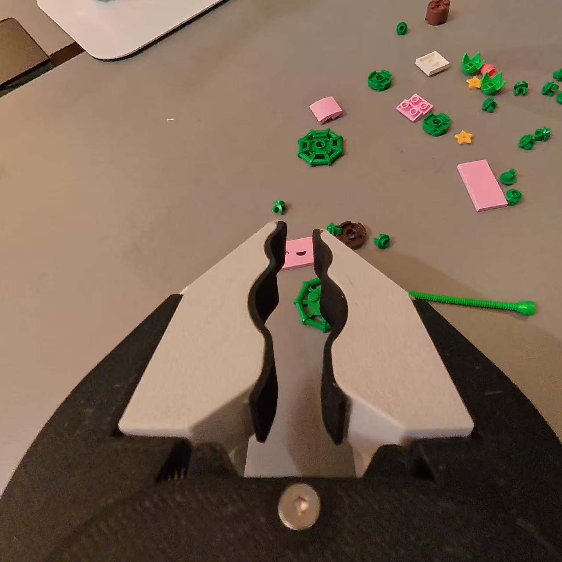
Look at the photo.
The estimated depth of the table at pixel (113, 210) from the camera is 226 millimeters.
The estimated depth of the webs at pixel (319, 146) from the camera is 217 millimeters.
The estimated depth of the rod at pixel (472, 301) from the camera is 161 millimeters.
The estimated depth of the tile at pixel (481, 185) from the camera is 186 millimeters.
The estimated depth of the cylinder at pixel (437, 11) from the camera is 239 millimeters.
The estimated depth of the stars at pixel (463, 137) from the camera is 200 millimeters.
